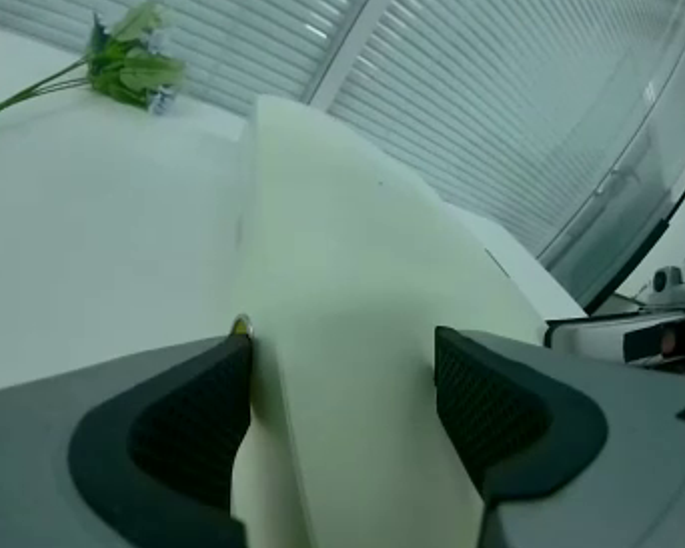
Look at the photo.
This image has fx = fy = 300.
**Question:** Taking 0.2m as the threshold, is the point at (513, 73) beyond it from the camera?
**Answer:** yep

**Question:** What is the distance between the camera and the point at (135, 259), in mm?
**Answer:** approx. 178mm

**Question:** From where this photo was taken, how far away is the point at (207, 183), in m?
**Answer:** approx. 0.263m

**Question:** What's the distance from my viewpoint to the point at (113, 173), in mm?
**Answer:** approx. 200mm

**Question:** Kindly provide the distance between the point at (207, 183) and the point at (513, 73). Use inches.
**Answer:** approx. 25.2in

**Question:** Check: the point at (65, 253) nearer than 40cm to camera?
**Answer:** yep

